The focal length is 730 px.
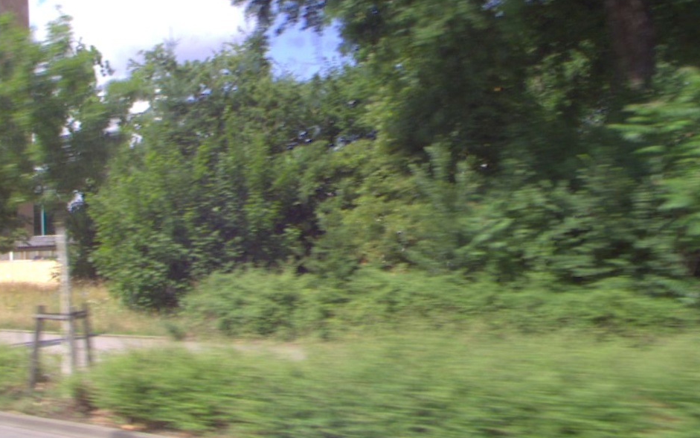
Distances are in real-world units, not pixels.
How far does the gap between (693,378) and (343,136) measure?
2427 centimetres

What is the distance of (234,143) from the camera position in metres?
23.1

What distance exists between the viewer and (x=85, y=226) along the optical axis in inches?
1281

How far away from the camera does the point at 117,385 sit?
275 inches

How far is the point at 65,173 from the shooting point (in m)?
8.38

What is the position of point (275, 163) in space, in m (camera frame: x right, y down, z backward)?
(-2.77, -1.94, -26.84)

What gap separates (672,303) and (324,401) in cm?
699

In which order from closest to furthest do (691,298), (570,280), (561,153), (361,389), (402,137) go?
(361,389) < (691,298) < (570,280) < (561,153) < (402,137)

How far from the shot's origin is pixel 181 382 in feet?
21.9

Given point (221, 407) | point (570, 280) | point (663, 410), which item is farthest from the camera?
point (570, 280)

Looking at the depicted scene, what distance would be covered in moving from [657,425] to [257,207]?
54.1 ft

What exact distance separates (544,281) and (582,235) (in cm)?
116

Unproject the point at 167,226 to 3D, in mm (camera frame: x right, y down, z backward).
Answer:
(-5041, 160, -19696)

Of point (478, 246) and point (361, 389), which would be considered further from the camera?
point (478, 246)

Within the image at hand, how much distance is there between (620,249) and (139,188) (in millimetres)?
12613

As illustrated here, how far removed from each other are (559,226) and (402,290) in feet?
8.70

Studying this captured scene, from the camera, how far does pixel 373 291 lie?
13.1m

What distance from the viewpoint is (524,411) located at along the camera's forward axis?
16.9ft

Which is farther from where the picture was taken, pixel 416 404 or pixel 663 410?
pixel 416 404

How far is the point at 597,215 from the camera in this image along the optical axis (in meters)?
12.3

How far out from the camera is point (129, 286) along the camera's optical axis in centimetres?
1828

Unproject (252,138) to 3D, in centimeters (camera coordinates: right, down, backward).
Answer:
(-307, -240, -2281)
